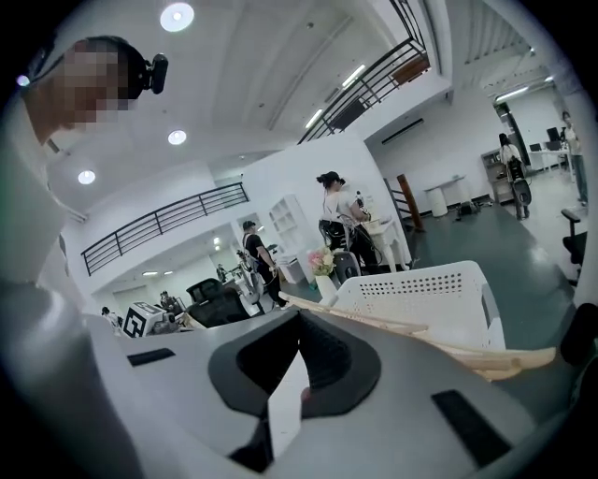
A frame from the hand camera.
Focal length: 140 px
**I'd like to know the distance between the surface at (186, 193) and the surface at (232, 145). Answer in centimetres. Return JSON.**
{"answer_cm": 255}

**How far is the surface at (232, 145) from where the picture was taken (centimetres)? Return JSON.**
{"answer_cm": 458}

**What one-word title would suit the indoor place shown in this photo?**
Workspace

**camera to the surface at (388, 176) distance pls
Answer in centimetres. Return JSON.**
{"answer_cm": 339}

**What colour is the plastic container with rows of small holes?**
The container with small holes is white.

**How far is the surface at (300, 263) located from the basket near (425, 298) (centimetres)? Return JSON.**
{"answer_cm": 251}

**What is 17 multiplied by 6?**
It is 102

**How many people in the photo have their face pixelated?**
One person has a pixelated face.

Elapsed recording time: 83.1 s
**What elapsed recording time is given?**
83.1 seconds

